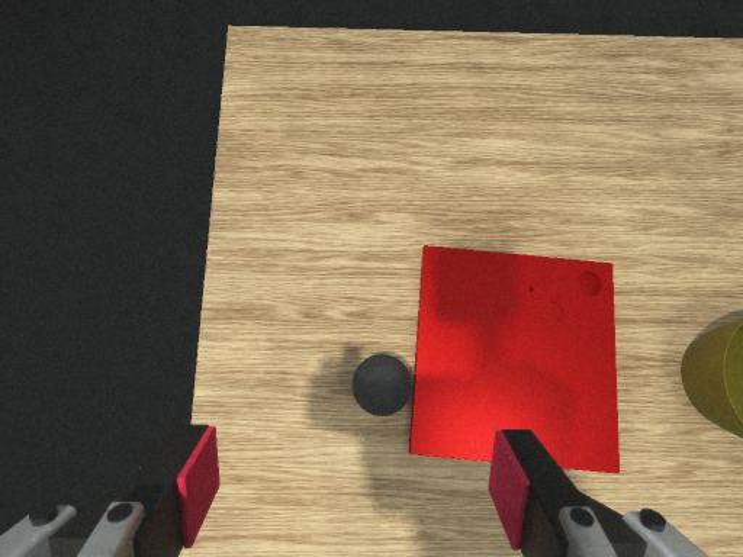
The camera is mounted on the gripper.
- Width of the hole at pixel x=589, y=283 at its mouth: 1.1 inches
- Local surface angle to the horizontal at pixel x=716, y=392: 83 deg
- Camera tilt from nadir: 12 deg
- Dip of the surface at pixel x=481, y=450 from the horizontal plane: 0 deg
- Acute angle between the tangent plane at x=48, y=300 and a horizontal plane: 0 deg
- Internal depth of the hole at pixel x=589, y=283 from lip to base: 0.4 inches
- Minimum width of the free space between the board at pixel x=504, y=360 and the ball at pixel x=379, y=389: 0.4 inches
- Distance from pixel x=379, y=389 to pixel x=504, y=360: 5.4 inches
